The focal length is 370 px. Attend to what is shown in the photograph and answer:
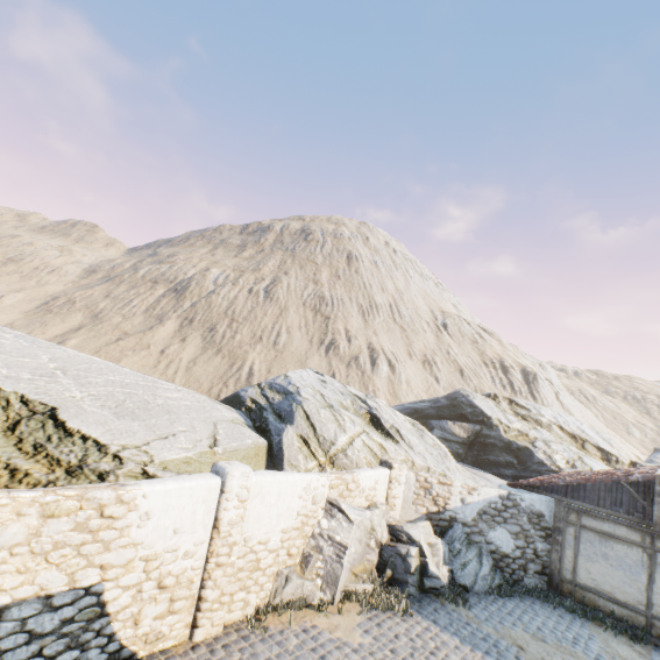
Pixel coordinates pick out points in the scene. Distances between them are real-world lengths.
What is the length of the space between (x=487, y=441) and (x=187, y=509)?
74.6 feet

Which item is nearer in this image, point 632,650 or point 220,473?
point 220,473

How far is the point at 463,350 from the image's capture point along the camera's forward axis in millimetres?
58896

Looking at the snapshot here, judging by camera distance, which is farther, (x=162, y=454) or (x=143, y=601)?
(x=162, y=454)

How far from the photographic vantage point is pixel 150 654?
6495 millimetres

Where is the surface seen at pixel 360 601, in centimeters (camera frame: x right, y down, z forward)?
(78, 705, 959)

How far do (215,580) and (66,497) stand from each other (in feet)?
11.4

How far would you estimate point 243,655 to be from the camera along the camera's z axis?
22.7 feet

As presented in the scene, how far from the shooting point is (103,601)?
5.94 meters

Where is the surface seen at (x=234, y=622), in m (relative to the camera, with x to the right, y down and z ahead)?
(-2.04, 6.25, 7.81)

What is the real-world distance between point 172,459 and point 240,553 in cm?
296

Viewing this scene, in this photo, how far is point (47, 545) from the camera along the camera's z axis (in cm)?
536

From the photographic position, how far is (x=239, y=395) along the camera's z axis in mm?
15695

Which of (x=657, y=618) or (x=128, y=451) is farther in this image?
(x=657, y=618)

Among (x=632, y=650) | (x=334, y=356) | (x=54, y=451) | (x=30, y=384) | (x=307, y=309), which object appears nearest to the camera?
(x=54, y=451)

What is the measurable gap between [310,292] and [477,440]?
129 feet

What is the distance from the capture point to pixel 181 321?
49985 mm

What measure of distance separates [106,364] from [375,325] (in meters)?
47.1

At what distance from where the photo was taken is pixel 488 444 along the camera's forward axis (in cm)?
2498

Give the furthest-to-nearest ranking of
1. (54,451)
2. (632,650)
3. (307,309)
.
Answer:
(307,309)
(632,650)
(54,451)

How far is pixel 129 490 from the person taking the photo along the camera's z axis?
20.4 ft

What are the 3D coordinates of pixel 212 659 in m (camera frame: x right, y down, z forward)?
(-2.16, 6.04, 6.68)

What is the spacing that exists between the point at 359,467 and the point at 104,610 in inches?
327
